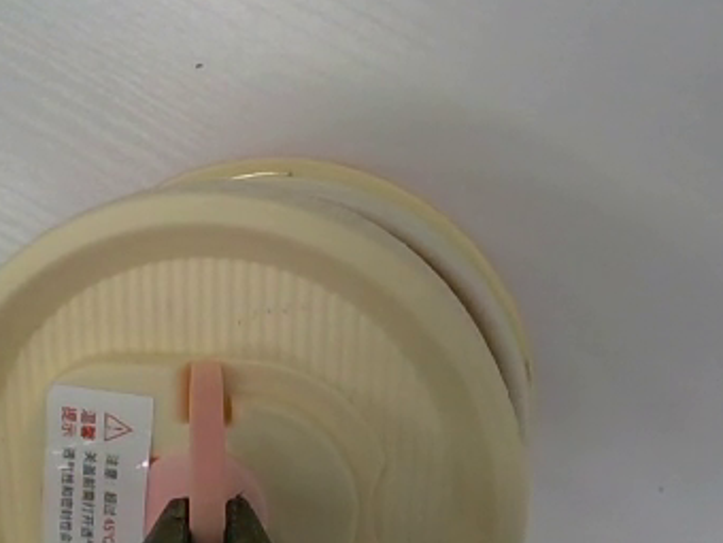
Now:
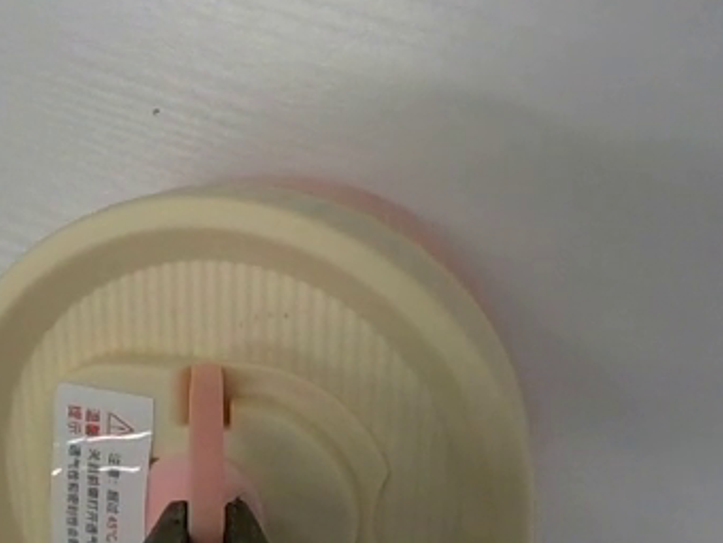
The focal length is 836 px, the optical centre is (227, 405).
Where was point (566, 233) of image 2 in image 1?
[545, 248]
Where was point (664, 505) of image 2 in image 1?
[579, 498]
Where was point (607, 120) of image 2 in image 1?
[597, 157]
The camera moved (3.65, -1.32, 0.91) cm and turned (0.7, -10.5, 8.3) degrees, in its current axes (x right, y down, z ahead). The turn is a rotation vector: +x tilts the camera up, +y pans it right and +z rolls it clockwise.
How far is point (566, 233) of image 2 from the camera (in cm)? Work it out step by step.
Match in image 1: (545, 248)
Lens distortion: small
Corrected for the turn = (545, 248) rotated by (-0.7, 10.5, -8.3) degrees = (705, 185)
Parallax in x = 705 - 566 = 139 px
Pixels from centre = 705 - 227 = 478 px
Depth = (focal length × move right - pixels from centre × move ahead) / parallax = (836 × 3.65 - 478 × 0.91) / 139 = (3051.4 - 434.98) / 139 = 2616.42 / 139 = 18.8 cm
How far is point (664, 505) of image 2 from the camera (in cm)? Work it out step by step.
Match in image 1: (579, 498)
Lens distortion: small
Corrected for the turn = (579, 498) rotated by (-0.7, 10.5, -8.3) degrees = (789, 449)
Parallax in x = 789 - 664 = 125 px
Pixels from centre = 789 - 227 = 562 px
Depth = (focal length × move right - pixels from centre × move ahead) / parallax = (836 × 3.65 - 562 × 0.91) / 125 = (3051.4 - 511.42) / 125 = 2539.98 / 125 = 20.3 cm
